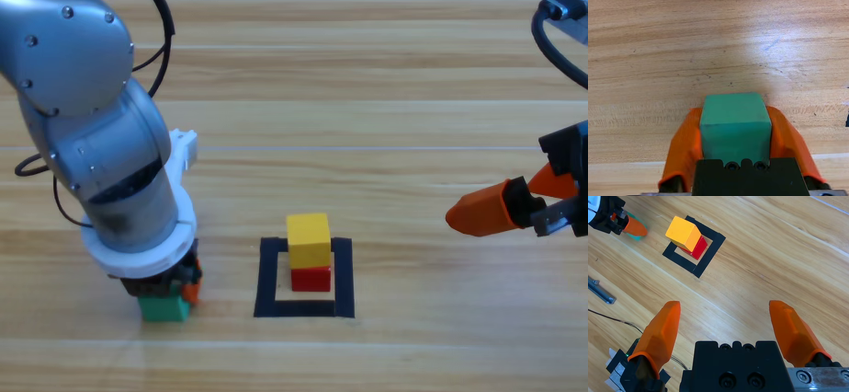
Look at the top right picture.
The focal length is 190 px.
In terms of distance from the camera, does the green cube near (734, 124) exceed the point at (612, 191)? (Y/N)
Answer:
N.
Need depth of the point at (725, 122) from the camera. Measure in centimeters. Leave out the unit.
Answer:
10.6
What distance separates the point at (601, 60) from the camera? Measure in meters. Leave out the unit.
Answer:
0.138
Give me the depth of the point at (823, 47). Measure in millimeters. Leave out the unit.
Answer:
126
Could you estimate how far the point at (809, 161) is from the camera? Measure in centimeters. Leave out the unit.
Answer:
8.9
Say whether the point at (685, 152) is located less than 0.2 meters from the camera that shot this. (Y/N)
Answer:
Y.
